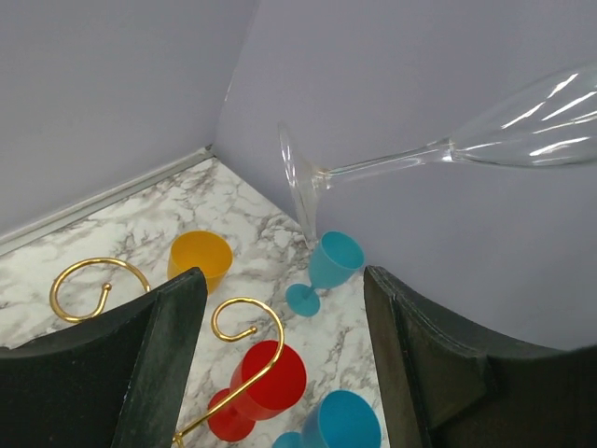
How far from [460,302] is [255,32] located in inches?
28.80

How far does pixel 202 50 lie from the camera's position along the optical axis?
688 mm

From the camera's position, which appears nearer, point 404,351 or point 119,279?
point 404,351

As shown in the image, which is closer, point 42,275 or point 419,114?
point 42,275

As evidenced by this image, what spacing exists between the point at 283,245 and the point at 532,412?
76.3 cm

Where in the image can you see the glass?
(438,149)

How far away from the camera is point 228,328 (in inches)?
24.63

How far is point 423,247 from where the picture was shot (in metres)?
0.793

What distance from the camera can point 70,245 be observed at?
23.77 inches

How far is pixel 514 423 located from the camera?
0.052 m

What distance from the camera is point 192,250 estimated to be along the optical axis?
20.93 inches

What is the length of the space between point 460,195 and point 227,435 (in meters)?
0.577

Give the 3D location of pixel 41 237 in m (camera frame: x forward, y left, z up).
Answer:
(0.592, 0.426, -0.014)

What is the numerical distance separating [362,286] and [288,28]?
561mm

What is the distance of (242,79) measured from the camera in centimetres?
82.4

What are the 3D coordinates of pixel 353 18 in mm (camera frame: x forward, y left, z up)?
(652, -92, 379)

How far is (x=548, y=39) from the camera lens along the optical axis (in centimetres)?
53.2

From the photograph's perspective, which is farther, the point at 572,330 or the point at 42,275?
the point at 572,330
